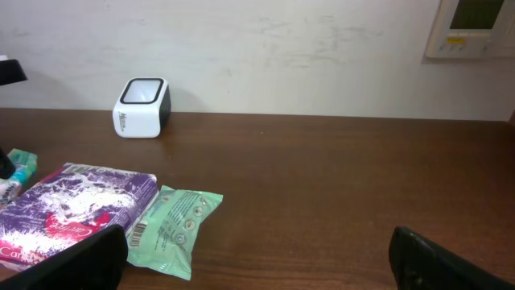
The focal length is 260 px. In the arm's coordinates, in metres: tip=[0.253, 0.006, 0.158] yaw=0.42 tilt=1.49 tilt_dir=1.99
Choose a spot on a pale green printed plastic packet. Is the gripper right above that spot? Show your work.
Pale green printed plastic packet: at (163, 234)
Going straight down, the gripper lands: below the picture
Error right in the picture ≈ -0.091 m
Error up in the picture ≈ 0.116 m
Picture right, in the arm's axes = (cos(yaw), sin(yaw)) = (cos(0.42), sin(0.42)) = (0.913, 0.408)
Picture up, in the arm's axes = (-sin(yaw), cos(yaw)) = (-0.408, 0.913)
Move = error right · picture right + error up · picture up = -0.091 · (0.913, 0.408) + 0.116 · (-0.408, 0.913) = (-0.130, 0.069) m
Goal = tip + move = (0.253, 0.006) + (-0.130, 0.069) = (0.123, 0.075) m
Length of the move = √((-0.130)² + 0.069²) = 0.147 m
Lined up (within 0.02 m)? 0.147 ≥ 0.02, so no
